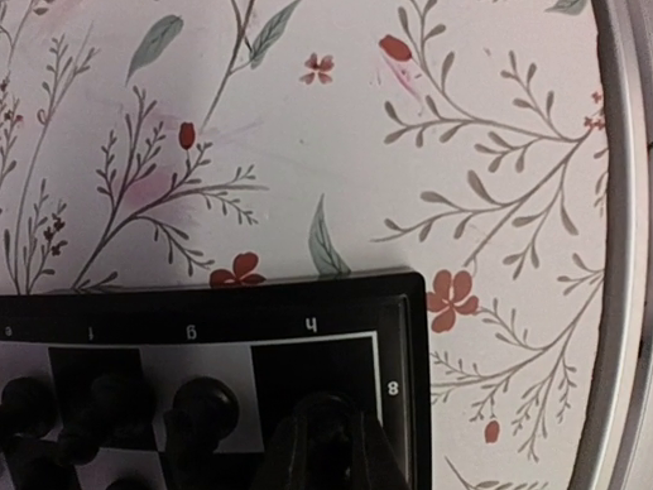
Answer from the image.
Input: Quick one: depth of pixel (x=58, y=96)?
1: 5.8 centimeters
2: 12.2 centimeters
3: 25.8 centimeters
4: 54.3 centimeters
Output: 2: 12.2 centimeters
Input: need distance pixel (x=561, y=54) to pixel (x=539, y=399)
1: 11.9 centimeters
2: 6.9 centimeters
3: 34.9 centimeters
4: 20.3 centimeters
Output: 1: 11.9 centimeters
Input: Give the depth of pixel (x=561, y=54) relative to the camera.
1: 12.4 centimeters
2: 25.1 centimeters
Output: 1: 12.4 centimeters
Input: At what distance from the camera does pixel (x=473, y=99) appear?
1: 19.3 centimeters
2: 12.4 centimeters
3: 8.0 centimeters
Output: 2: 12.4 centimeters
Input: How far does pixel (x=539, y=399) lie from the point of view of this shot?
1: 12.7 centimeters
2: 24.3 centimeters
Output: 1: 12.7 centimeters
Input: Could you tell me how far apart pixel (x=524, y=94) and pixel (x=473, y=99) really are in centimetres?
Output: 1.9 centimeters.
